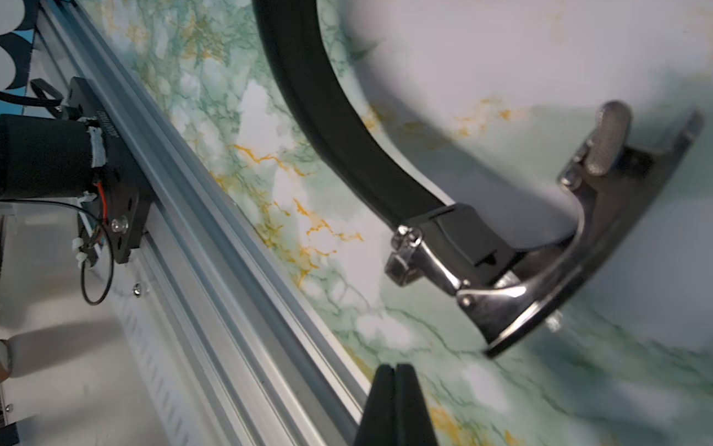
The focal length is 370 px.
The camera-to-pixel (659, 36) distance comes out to 87 mm.
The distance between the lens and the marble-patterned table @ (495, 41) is 114 mm.
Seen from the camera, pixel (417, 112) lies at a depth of 136 mm.
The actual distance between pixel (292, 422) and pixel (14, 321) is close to 508 mm.
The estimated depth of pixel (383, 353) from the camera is 155 mm.
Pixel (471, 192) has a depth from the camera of 125 mm.
